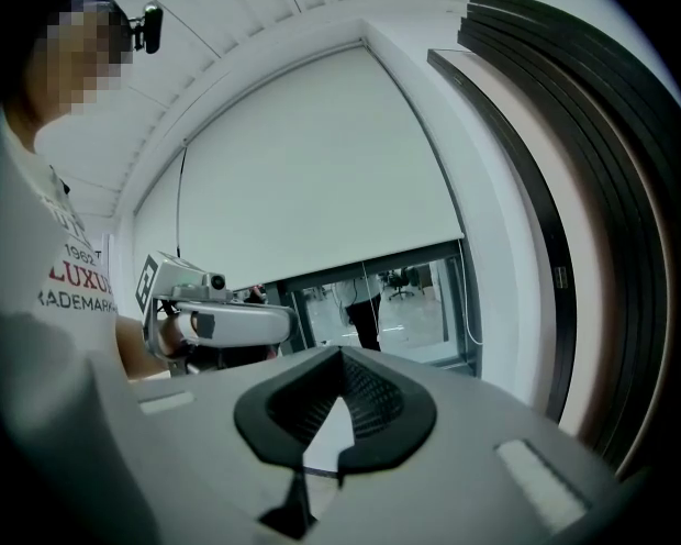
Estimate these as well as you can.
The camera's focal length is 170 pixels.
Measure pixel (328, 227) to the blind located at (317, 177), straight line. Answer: Roughly 239 millimeters in a straight line.
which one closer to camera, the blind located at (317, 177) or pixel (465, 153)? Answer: pixel (465, 153)
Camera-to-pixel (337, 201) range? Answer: 646 millimeters from the camera.
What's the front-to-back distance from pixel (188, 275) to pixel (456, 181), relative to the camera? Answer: Close to 326 millimeters.
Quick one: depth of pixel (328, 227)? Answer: About 656 millimeters from the camera.
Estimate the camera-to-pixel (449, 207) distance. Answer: Roughly 556 millimeters.
